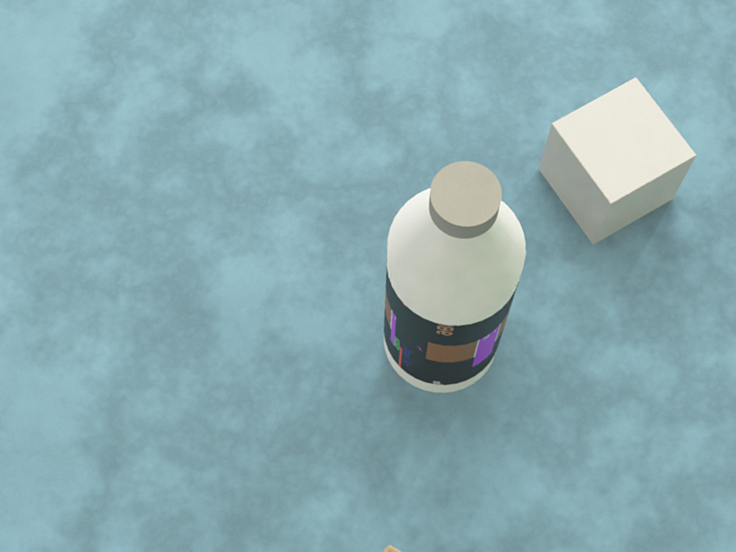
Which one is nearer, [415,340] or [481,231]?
[481,231]

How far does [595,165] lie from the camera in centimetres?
67.1

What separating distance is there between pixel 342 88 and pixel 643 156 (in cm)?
18.9

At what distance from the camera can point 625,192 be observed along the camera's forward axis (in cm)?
66.5

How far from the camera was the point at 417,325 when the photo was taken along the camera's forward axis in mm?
592

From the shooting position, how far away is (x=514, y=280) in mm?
564

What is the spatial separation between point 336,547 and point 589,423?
15.2 cm

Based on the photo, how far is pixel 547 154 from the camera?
2.325ft

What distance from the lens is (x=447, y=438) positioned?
0.674 metres

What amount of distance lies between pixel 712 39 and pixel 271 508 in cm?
39.1

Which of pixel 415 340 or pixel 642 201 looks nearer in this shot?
pixel 415 340

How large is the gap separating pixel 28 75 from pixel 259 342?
225 millimetres

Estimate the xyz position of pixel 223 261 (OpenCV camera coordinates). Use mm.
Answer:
(-83, -8, 711)

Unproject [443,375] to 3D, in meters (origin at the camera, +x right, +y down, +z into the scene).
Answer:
(0.040, 0.052, 0.653)

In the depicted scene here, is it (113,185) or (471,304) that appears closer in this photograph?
(471,304)

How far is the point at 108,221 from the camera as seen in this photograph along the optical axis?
720 mm

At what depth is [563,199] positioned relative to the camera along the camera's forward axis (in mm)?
722
